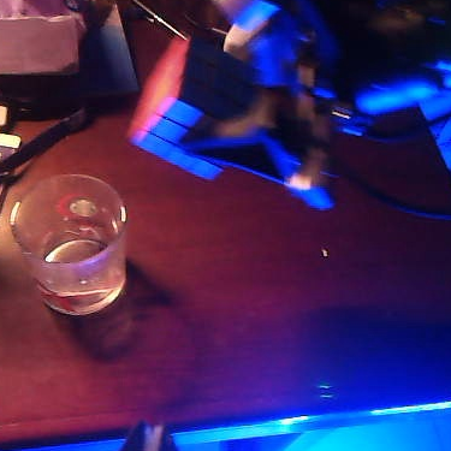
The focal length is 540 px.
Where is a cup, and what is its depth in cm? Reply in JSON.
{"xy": [67, 224], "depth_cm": 44.9}
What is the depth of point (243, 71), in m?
0.34
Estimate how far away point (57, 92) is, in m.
0.56
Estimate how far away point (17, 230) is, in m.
0.39
